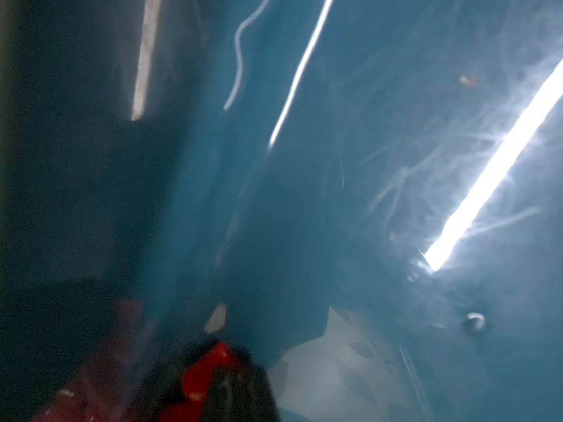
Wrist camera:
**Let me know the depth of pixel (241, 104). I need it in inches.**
3.0 inches

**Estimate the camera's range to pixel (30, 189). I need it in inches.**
3.3 inches

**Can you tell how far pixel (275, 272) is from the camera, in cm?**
9.1 centimetres

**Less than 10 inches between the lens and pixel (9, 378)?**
yes

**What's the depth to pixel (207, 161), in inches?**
3.2 inches

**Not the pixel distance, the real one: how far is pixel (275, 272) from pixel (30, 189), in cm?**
7.1 centimetres

